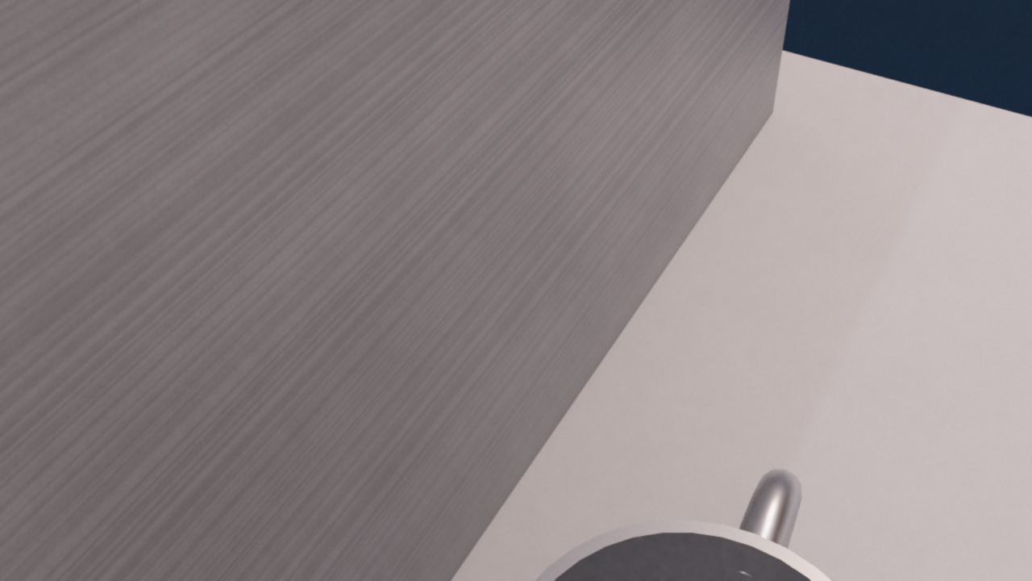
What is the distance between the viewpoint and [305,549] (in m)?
0.206

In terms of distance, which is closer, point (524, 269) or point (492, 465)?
point (524, 269)

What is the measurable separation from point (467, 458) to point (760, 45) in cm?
21.4

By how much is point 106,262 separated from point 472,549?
0.183 metres

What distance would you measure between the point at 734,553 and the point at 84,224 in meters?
0.143

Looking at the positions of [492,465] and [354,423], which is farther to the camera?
[492,465]

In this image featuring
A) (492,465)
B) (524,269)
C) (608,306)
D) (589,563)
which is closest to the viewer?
(589,563)

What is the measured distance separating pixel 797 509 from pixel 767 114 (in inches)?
9.14

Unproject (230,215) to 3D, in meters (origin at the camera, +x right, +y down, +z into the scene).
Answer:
(-0.044, -0.012, 0.152)

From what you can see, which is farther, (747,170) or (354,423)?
(747,170)

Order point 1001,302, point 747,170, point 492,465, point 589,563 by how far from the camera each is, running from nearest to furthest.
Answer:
1. point 589,563
2. point 492,465
3. point 1001,302
4. point 747,170

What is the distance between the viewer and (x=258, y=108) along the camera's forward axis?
0.490ft

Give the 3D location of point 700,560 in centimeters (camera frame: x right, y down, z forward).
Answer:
(4.0, 5.8, 21.1)

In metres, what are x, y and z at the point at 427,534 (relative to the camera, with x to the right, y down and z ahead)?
(-0.023, 0.065, 0.260)

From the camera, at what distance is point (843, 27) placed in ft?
1.916

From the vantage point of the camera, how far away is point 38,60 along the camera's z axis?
0.114 m

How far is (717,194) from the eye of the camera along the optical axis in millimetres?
401

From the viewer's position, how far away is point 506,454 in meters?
0.291

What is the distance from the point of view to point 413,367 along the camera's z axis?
0.221 meters

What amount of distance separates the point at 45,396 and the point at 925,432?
10.52 inches

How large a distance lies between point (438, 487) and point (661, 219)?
0.139 meters

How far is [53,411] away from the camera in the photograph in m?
0.134

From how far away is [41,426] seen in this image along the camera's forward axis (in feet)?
0.437
